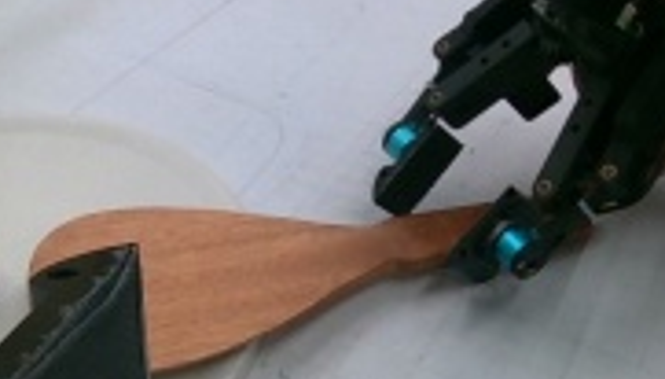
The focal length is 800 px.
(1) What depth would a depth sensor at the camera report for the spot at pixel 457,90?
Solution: Approx. 12.2 in.
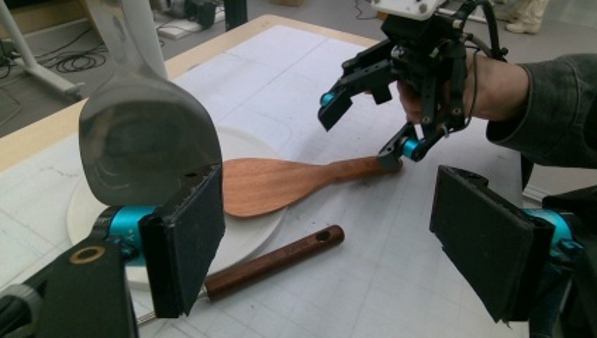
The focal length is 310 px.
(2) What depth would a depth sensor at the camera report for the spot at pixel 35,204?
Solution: Approx. 11.5 in.
